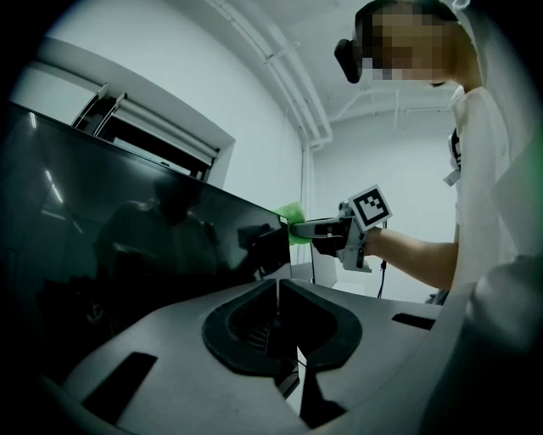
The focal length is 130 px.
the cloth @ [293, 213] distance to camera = 0.276 meters
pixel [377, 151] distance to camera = 1.501 meters
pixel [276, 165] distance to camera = 1.153 meters
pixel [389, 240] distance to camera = 0.181 meters
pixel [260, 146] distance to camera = 0.957 meters
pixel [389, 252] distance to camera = 0.182 meters
